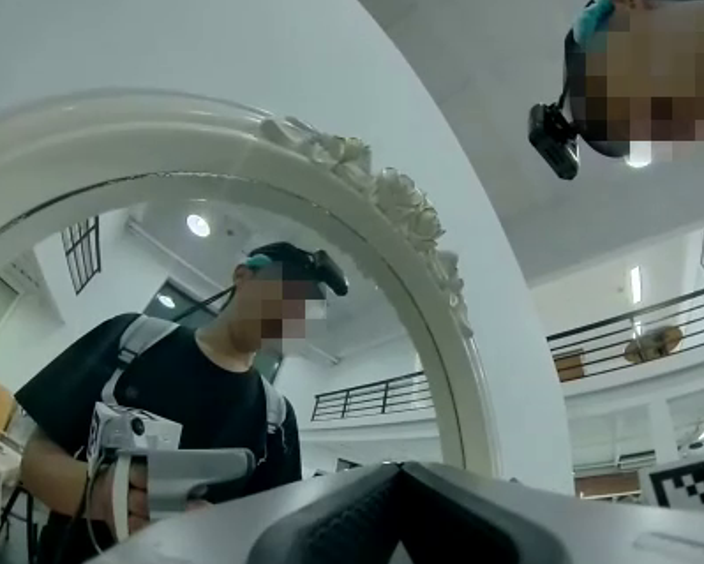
From the viewpoint of this photo, the spot at pixel (339,141) is 0.23 metres away.
Of the spot at pixel (464,378) and the spot at pixel (283,164), the one nearer the lens is the spot at pixel (283,164).
The spot at pixel (341,529) and the spot at pixel (283,164) are 0.22 metres apart.
The z-distance from the camera to the spot at pixel (341,529) is 0.06 metres.
As far as I can tell, the spot at pixel (194,192) is 0.19 metres from the camera.
In this image, the depth of the spot at pixel (385,207) is roughly 0.26 metres.
Measured from the camera, the spot at pixel (198,161) is 0.17 metres away.
